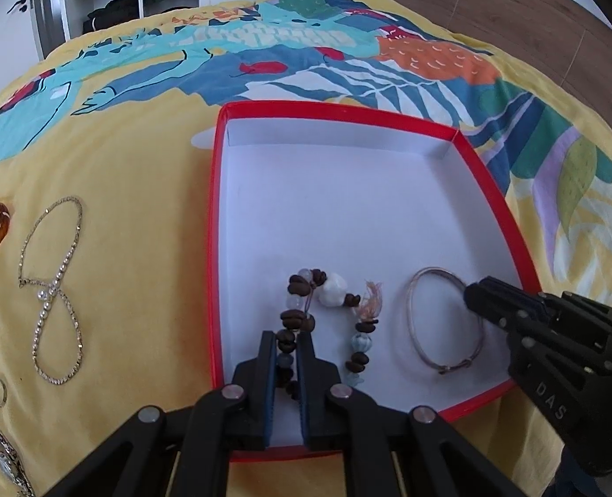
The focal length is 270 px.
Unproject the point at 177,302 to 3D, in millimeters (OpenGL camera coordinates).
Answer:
(-66, -27, -128)

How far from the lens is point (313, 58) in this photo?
1.097 ft

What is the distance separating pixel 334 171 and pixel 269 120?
62 mm

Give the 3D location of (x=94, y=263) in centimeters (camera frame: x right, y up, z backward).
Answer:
(-12.9, -0.7, -12.9)

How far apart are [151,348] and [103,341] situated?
30mm

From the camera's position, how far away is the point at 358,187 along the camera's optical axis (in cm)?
19.6

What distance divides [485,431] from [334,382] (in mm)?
128

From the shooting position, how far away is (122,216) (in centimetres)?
14.8

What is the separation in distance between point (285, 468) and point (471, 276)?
17.3 cm

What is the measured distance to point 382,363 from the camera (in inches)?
5.15

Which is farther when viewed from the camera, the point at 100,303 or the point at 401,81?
the point at 401,81

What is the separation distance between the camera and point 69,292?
0.118 m

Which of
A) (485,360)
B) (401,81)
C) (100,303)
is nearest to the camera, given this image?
(100,303)

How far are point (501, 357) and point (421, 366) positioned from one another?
0.241 feet

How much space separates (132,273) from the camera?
13.1 centimetres

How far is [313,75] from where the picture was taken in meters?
0.272

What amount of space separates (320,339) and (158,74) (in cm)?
36.9

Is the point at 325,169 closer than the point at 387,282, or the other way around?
the point at 387,282

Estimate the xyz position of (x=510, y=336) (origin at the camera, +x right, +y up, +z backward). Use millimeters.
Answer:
(111, -44, -109)

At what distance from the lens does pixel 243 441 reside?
0.195 ft

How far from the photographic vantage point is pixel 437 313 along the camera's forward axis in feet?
0.501

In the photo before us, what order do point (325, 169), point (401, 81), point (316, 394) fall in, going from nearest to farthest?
1. point (316, 394)
2. point (325, 169)
3. point (401, 81)

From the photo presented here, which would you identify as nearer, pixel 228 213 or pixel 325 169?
pixel 228 213
